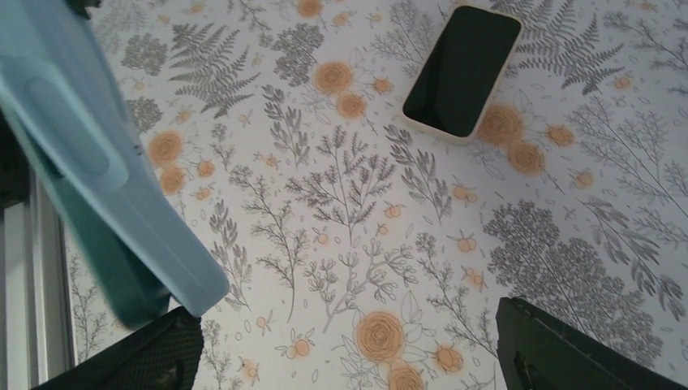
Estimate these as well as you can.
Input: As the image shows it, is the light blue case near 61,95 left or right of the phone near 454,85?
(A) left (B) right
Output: A
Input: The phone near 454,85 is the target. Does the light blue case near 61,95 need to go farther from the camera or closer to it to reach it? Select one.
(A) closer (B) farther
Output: B
